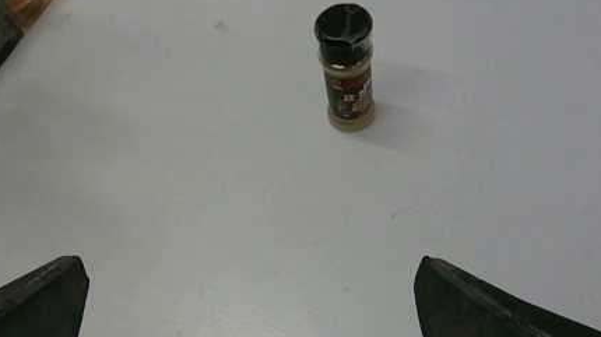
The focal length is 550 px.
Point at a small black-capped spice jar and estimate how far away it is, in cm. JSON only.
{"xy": [343, 28], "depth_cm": 37.8}
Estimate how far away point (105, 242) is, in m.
0.46
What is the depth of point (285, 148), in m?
0.47
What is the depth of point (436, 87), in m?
0.46
